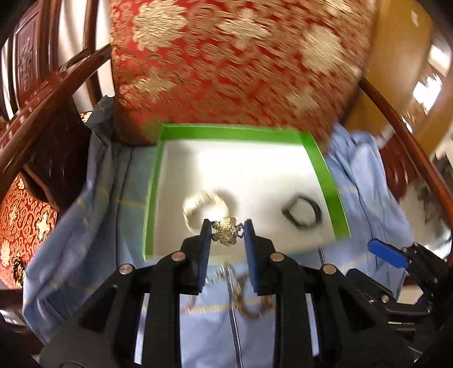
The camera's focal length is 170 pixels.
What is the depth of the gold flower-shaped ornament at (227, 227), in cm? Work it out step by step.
Actual size ≈ 2.2 cm
Endpoints: (227, 216), (227, 246)
Size in the image = 246 − 216 = 30 px
Distance = focal length × actual size / size in the image = 170 × 2.2 / 30 = 12.5 cm
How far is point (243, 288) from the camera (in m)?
0.213
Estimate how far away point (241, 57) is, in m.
0.183
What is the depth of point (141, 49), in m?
0.161
